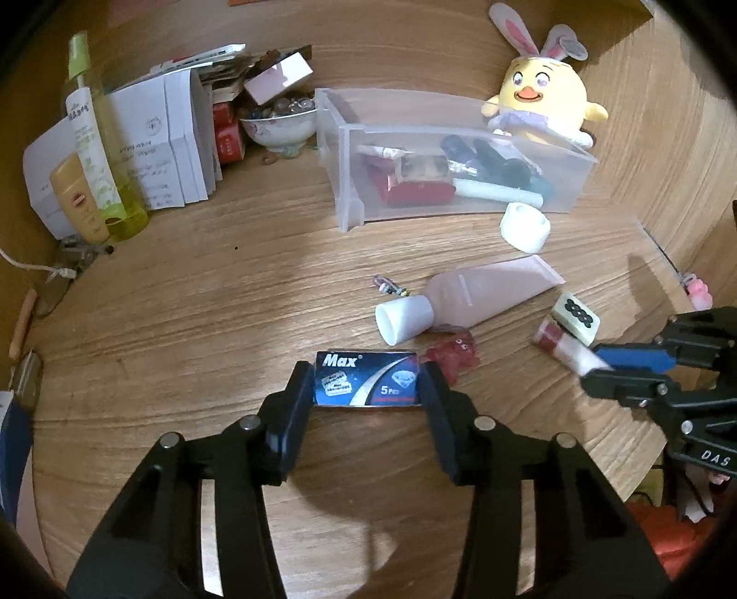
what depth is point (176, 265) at 6.8 in
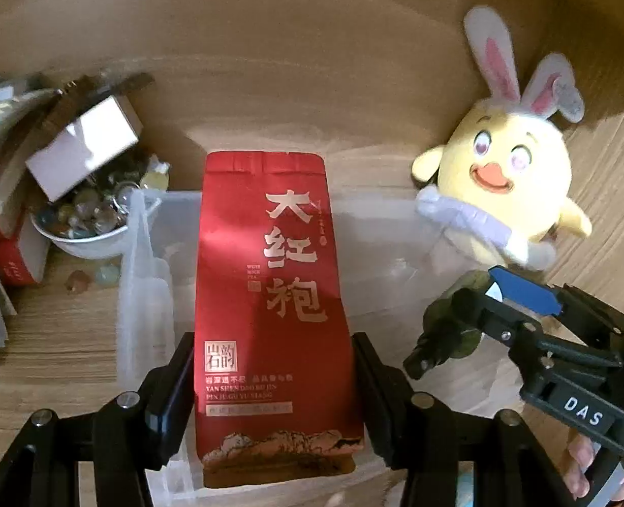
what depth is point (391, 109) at 11.6 in
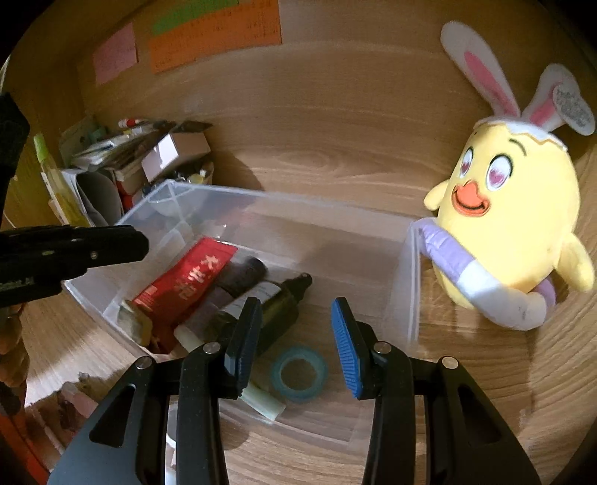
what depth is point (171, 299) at 7.1 in
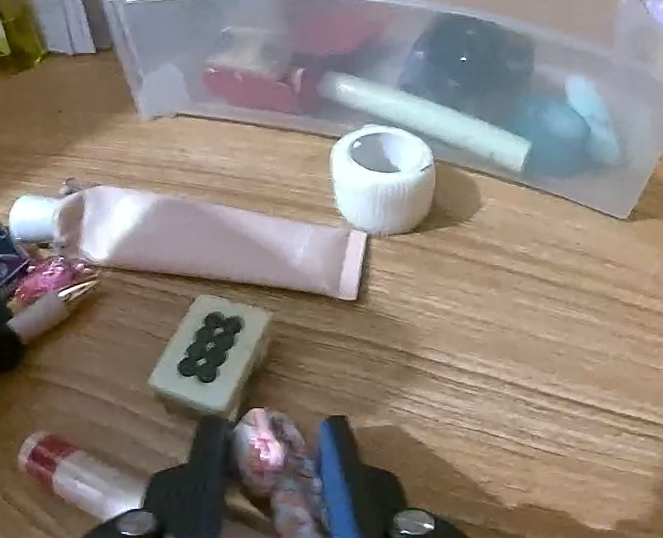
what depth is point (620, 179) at 6.8 in
